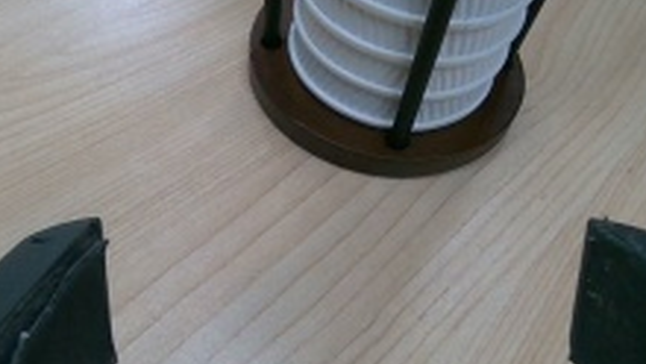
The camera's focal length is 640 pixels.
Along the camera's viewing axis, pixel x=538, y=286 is 212mm out.
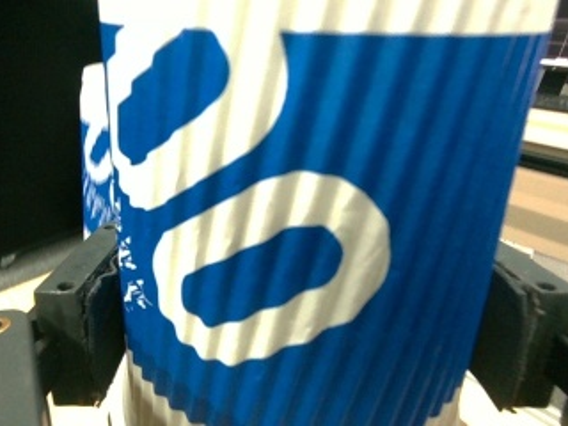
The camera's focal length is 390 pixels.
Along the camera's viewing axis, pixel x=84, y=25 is 1249mm out.
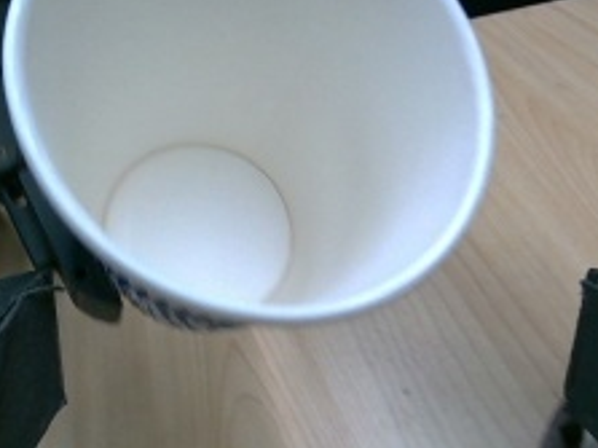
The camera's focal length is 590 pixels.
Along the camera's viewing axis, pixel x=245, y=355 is 262mm out.
